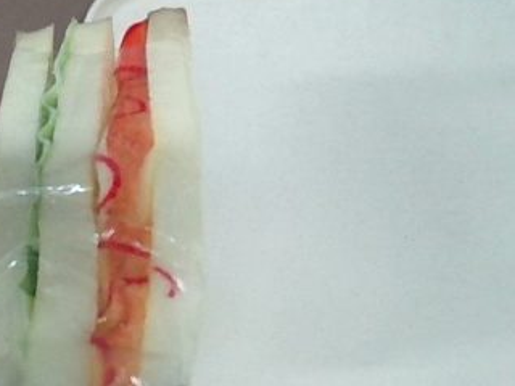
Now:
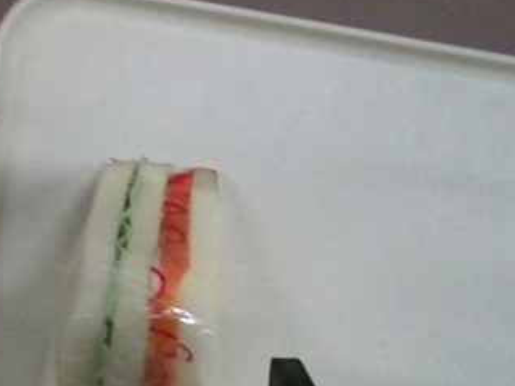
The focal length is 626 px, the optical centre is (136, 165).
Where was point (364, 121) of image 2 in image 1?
[396, 32]
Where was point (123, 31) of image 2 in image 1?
[180, 6]
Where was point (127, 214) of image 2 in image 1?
moved
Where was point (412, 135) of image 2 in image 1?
[440, 34]
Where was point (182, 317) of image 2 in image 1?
moved
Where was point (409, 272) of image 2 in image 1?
[462, 148]
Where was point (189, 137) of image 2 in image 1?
[254, 80]
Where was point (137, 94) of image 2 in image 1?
[204, 55]
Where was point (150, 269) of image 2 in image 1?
moved
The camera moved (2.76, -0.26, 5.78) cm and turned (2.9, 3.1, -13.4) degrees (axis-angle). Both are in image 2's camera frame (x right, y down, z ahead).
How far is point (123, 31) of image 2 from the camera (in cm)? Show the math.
In image 1: (180, 6)
Lens distortion: small
Without the rotation = (180, 6) rotated by (-2.9, -3.1, 13.4) degrees = (177, 50)
Parallax in x = 177 − 123 = 54 px
Pixels from centre = 177 − 136 = 41 px
Depth = (focal length × move right − pixels from centre × move ahead) / parallax = (626 × 2.76 − 41 × 5.78) / 54 = (1727.76 − 236.98) / 54 = 1490.78 / 54 = 27.6 cm
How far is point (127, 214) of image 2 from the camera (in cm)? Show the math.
In image 1: it moved, so can't triangulate
Depth ≈ 24.7 cm
